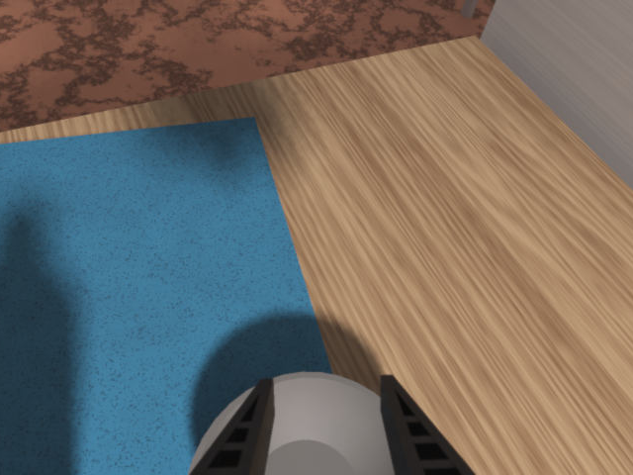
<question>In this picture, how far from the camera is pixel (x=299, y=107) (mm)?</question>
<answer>405 mm.</answer>
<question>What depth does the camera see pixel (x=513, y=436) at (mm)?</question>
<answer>266 mm.</answer>
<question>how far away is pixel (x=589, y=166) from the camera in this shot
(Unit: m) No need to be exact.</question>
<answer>0.40 m.</answer>
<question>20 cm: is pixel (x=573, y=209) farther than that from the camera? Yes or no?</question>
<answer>Yes.</answer>
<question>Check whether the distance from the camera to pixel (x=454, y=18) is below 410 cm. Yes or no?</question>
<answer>Yes.</answer>
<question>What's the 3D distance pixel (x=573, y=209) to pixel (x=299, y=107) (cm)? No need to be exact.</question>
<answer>24 cm.</answer>
